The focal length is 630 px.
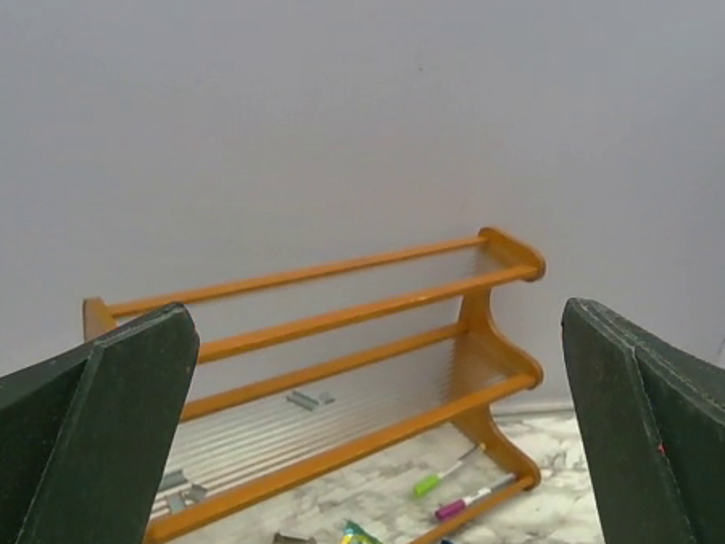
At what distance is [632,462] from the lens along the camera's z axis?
0.106 metres

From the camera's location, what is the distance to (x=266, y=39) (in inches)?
25.65

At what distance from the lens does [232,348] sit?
0.537 meters

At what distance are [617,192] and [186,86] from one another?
0.574m

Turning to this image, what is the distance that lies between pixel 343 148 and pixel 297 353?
281 millimetres

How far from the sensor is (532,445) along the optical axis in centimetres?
90.9

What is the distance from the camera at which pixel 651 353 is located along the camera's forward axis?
10.3cm

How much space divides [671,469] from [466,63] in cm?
67.9

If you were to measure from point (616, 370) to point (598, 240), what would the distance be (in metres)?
0.821

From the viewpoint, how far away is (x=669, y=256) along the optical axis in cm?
92.4

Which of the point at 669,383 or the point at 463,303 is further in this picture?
the point at 463,303

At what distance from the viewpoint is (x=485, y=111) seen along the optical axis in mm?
744

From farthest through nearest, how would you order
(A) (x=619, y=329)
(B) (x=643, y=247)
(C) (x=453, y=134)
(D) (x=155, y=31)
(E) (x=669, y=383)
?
(B) (x=643, y=247) > (C) (x=453, y=134) > (D) (x=155, y=31) > (A) (x=619, y=329) > (E) (x=669, y=383)

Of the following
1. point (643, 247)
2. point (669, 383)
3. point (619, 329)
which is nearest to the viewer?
point (669, 383)

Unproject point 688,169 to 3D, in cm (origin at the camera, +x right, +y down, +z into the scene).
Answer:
(46.2, -14.4, 85.3)

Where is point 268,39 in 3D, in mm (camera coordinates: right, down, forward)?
(-98, -242, 652)

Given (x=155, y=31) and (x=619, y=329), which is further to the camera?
(x=155, y=31)

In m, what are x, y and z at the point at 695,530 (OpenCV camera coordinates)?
(0.045, 0.035, 0.083)

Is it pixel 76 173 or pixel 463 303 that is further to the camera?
pixel 463 303

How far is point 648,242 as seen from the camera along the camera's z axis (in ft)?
2.954

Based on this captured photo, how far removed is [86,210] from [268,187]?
0.642ft

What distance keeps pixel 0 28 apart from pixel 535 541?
2.597 ft

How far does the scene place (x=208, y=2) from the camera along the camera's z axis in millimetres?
623
